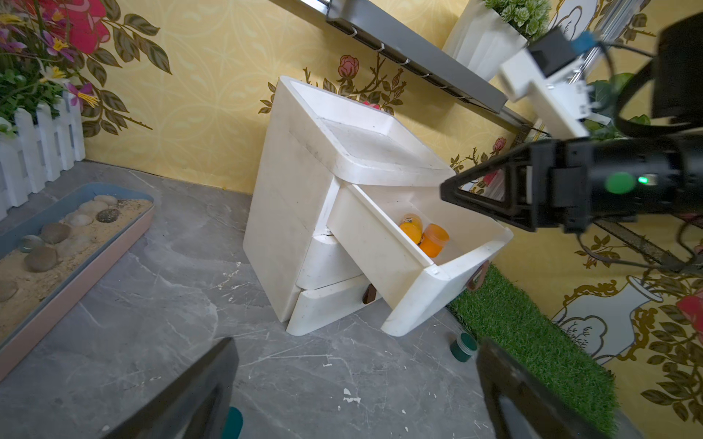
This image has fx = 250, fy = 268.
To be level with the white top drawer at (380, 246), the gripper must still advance 13.9 cm.
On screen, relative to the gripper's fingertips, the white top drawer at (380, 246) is higher.
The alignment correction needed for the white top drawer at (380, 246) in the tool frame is 2.7 cm right and 4.8 cm down.
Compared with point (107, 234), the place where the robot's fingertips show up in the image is lower.
